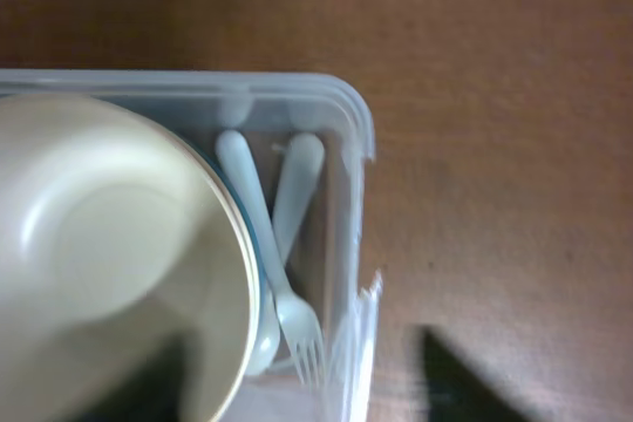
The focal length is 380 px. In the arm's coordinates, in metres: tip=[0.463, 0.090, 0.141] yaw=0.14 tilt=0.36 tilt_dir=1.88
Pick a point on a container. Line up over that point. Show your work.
Container: at (194, 94)
Going straight down, the gripper lands at: (309, 248)
Error right in the image ≈ -0.041 m
Error up in the image ≈ 0.075 m
Image right, in the arm's axes = (cos(yaw), sin(yaw)) = (cos(0.14), sin(0.14)) = (0.990, 0.140)
Image up, in the arm's axes = (-sin(yaw), cos(yaw)) = (-0.140, 0.990)
Move = error right * image right + error up * image up = -0.041 * (0.990, 0.140) + 0.075 * (-0.140, 0.990) = (-0.051, 0.069) m
Target = tip + move = (0.463, 0.090) + (-0.051, 0.069) = (0.412, 0.159) m
Length of the move = sqrt((-0.051)^2 + 0.069^2) = 0.086 m
Lined up already (within 0.02 m)? 0.086 >= 0.02, so no
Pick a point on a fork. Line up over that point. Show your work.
Fork: at (298, 318)
Going straight down, the gripper lands at: (309, 248)
Error right in the image ≈ -0.006 m
Error up in the image ≈ -0.043 m
Image right, in the arm's axes = (cos(yaw), sin(yaw)) = (cos(0.14), sin(0.14)) = (0.990, 0.140)
Image up, in the arm's axes = (-sin(yaw), cos(yaw)) = (-0.140, 0.990)
Move = error right * image right + error up * image up = -0.006 * (0.990, 0.140) + (-0.043) * (-0.140, 0.990) = (0.000, -0.043) m
Target = tip + move = (0.463, 0.090) + (0.000, -0.043) = (0.463, 0.047) m
Length of the move = sqrt(0.000^2 + (-0.043)^2) = 0.043 m
Lined up already (within 0.02 m)? 0.043 >= 0.02, so no
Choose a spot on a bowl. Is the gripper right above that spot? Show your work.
Bowl: at (89, 258)
Going straight down, the gripper lands at: (309, 248)
Error right in the image ≈ -0.127 m
Error up in the image ≈ -0.003 m
Image right, in the arm's axes = (cos(yaw), sin(yaw)) = (cos(0.14), sin(0.14)) = (0.990, 0.140)
Image up, in the arm's axes = (-sin(yaw), cos(yaw)) = (-0.140, 0.990)
Move = error right * image right + error up * image up = -0.127 * (0.990, 0.140) + (-0.003) * (-0.140, 0.990) = (-0.125, -0.021) m
Target = tip + move = (0.463, 0.090) + (-0.125, -0.021) = (0.338, 0.069) m
Length of the move = sqrt((-0.125)^2 + (-0.021)^2) = 0.127 m
Lined up (within 0.02 m)? 0.127 >= 0.02, so no
